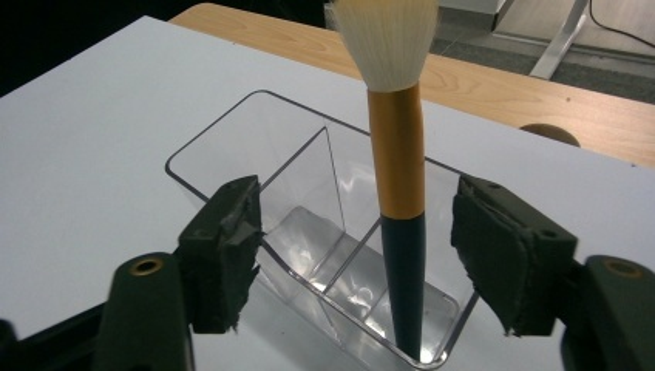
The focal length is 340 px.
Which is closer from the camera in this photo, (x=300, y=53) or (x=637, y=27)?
(x=300, y=53)

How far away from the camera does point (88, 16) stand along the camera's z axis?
76.9 cm

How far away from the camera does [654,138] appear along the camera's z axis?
0.260 m

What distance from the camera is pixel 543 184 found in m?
0.226

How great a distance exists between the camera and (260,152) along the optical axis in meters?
0.182

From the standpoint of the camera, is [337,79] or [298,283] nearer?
[298,283]

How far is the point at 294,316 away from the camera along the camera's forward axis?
0.196m

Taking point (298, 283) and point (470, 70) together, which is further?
point (470, 70)

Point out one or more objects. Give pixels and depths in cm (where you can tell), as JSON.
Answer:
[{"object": "makeup brush", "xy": [399, 169], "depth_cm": 10.7}, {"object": "clear divided plastic organizer", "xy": [309, 224]}]

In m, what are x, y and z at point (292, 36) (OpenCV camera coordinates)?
(-0.044, -0.193, 0.435)

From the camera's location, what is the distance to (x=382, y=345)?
10.1 cm

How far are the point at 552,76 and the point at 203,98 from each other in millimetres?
1305

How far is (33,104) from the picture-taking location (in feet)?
1.262

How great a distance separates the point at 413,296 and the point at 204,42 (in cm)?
40.5

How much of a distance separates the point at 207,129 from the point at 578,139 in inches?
11.11

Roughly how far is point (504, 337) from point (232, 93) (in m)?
0.308

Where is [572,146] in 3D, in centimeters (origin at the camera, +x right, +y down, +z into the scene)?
(17.7, -2.8, 24.0)

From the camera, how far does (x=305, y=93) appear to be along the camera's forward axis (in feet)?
1.068
